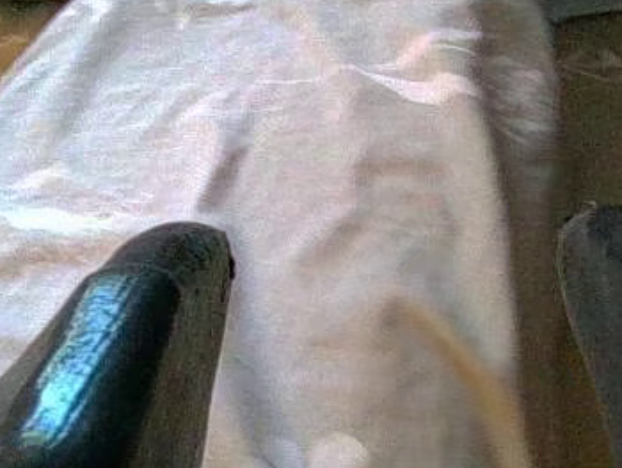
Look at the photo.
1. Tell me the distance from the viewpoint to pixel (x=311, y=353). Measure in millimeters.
The camera is 269mm from pixel (x=311, y=353).
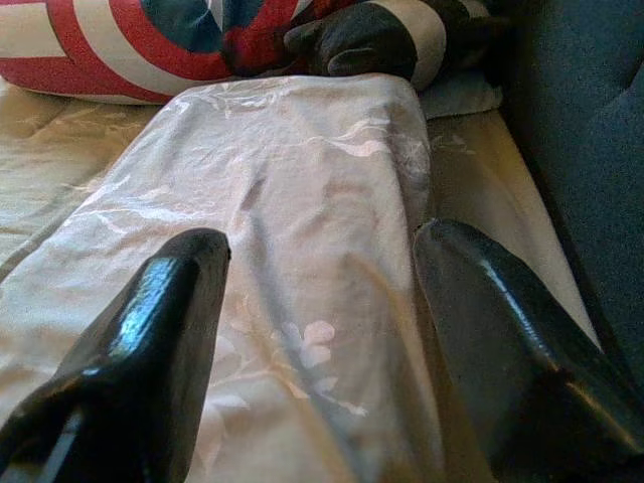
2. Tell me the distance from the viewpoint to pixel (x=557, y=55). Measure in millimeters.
The camera is 477mm from pixel (x=557, y=55).
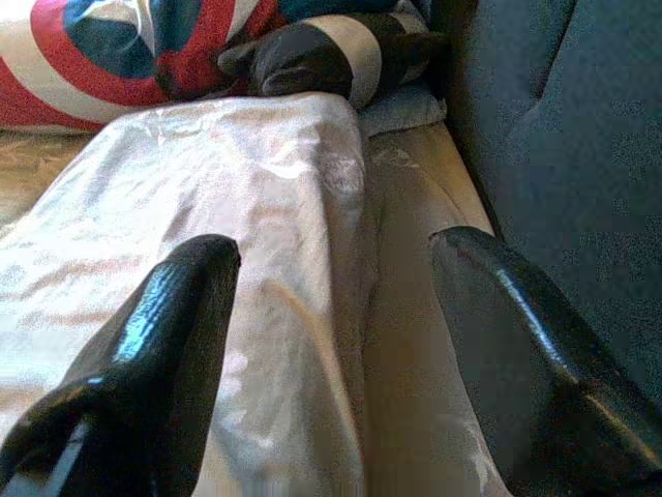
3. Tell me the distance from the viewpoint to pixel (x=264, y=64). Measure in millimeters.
The camera is 542mm from pixel (x=264, y=64).
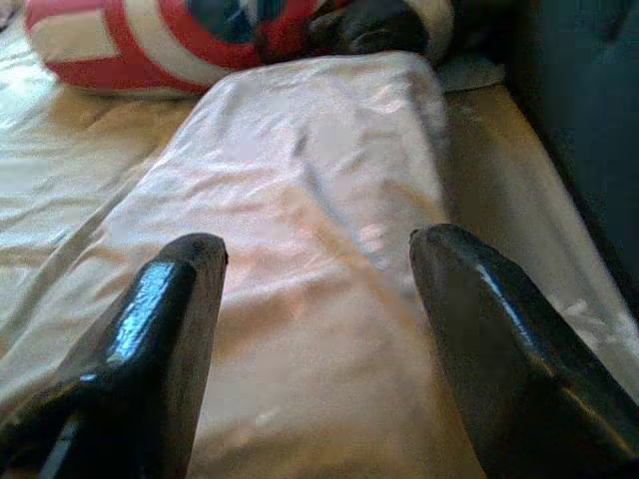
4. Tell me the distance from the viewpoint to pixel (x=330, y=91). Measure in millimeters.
The camera is 534mm from pixel (x=330, y=91).
